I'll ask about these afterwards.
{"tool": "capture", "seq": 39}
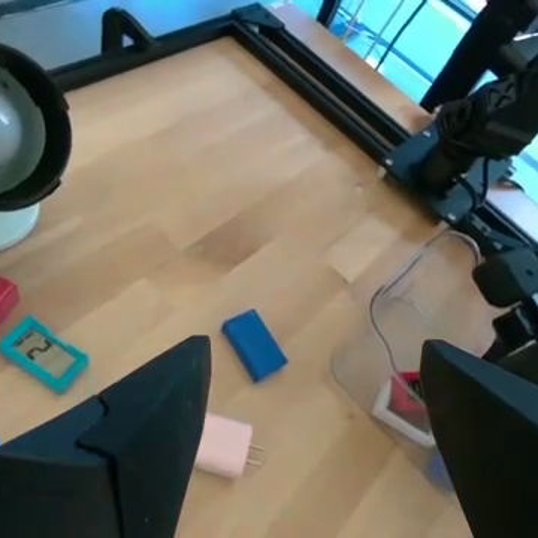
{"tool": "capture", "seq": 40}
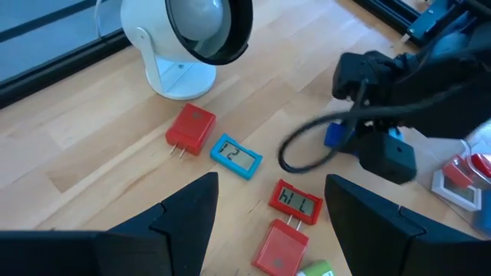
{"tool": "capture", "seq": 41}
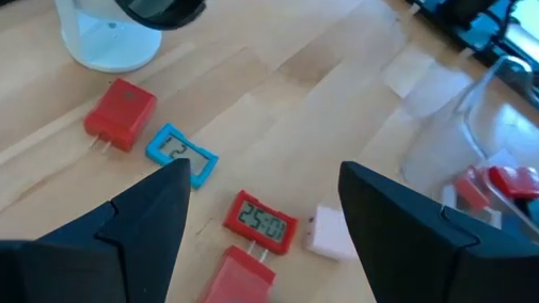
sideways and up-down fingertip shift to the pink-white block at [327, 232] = right 7.7 cm, down 15.5 cm
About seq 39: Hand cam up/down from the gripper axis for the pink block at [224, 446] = down
